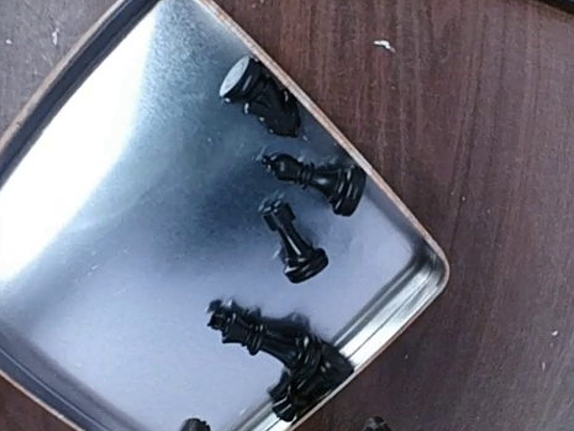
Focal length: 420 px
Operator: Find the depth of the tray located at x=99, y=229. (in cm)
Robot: Roughly 15.0cm.
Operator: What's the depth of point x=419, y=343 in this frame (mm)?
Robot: Roughly 191mm.
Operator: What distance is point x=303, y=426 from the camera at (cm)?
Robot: Roughly 19.2cm.
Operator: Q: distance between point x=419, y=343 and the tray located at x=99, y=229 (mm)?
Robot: Roughly 153mm.
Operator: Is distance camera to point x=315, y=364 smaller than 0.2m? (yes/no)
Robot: Yes.
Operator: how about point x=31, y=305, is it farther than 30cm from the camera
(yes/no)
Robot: No.
